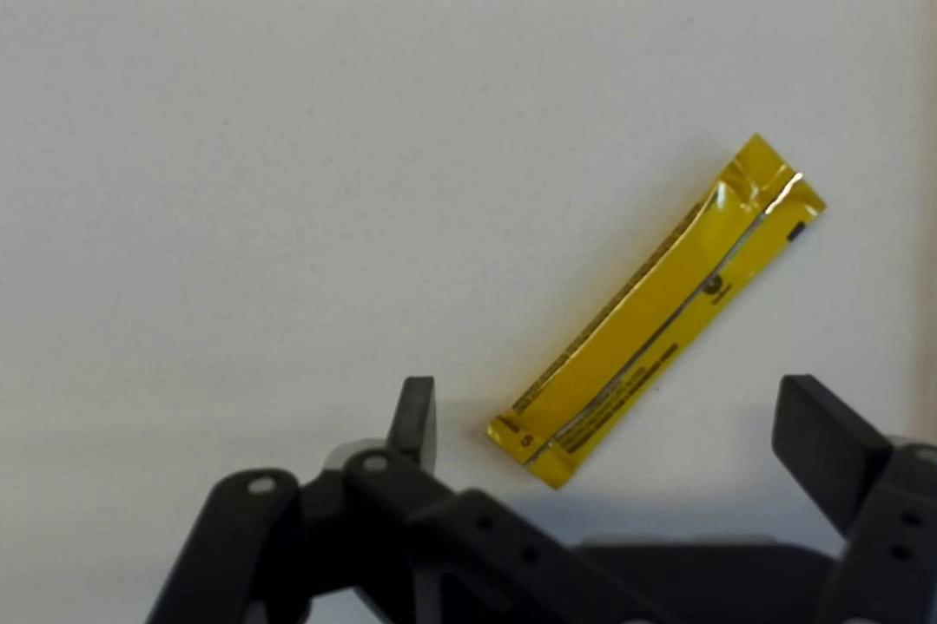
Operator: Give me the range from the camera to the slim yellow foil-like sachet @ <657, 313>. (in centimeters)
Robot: 17.0 cm
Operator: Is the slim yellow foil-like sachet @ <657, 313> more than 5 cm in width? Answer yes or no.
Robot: no
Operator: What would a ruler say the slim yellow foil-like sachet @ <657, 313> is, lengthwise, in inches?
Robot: 4.2 in
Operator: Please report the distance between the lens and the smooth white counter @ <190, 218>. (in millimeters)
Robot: 162 mm
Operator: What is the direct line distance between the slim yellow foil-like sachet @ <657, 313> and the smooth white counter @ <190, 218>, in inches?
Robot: 4.9 in
